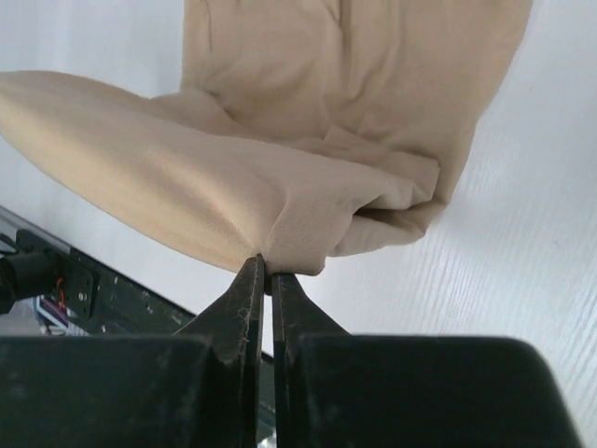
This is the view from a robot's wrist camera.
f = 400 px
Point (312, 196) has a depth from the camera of 5.9 inches.
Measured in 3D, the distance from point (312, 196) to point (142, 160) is 3.1 inches.
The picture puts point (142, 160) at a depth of 6.7 inches.
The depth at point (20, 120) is 8.2 inches.
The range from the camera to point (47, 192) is 22.0 inches.
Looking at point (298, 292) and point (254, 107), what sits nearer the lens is point (298, 292).
